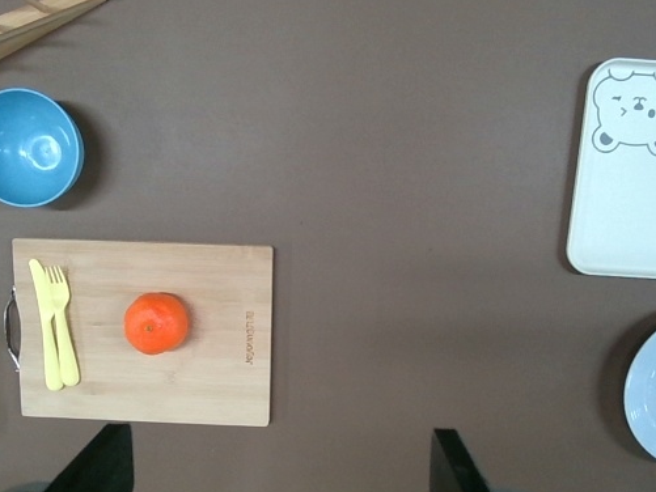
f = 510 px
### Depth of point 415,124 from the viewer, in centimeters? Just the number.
63.7

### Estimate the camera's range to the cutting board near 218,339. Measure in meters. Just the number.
0.645

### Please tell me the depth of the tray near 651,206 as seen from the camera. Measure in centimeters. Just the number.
64.7

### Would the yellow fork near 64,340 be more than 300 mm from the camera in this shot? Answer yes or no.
yes

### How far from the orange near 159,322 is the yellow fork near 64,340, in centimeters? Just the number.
15.0

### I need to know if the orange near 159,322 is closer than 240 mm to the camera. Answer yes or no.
no

